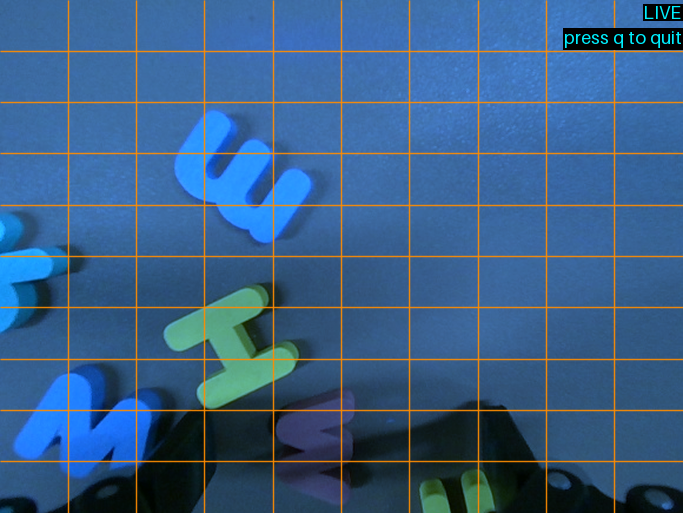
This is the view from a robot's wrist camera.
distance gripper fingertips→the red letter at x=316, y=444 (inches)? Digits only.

0.9

